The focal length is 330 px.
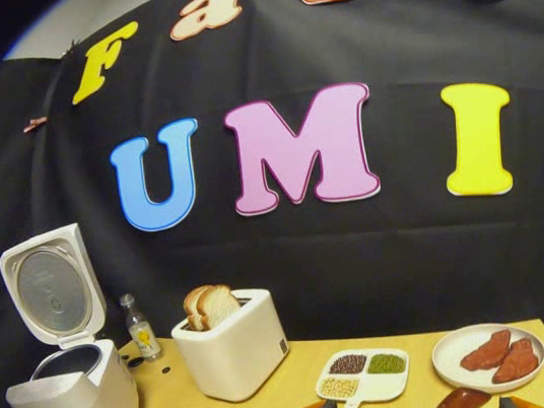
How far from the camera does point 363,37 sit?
693 mm

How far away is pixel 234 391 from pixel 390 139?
25.64 inches

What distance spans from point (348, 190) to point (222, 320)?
40.9cm

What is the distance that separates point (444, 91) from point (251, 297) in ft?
2.13

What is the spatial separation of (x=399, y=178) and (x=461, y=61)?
366mm

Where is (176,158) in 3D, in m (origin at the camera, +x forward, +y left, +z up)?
(0.874, 0.277, 0.145)

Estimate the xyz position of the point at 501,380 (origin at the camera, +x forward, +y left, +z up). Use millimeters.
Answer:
(308, -302, -282)

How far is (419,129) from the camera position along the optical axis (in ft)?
2.16

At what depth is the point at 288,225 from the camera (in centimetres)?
77.1

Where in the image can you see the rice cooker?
[74,400]

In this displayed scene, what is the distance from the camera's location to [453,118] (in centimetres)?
63.1

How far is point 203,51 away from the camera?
843 mm

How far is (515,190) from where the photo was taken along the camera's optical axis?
0.59 metres

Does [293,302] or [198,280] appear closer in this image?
[293,302]

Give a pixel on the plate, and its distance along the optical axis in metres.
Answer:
[487,356], 0.378 metres

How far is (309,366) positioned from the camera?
55.3 cm

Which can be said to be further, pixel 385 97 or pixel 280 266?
pixel 280 266

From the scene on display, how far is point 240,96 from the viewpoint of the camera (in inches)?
31.59

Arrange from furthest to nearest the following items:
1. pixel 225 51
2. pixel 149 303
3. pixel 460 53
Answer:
1. pixel 149 303
2. pixel 225 51
3. pixel 460 53
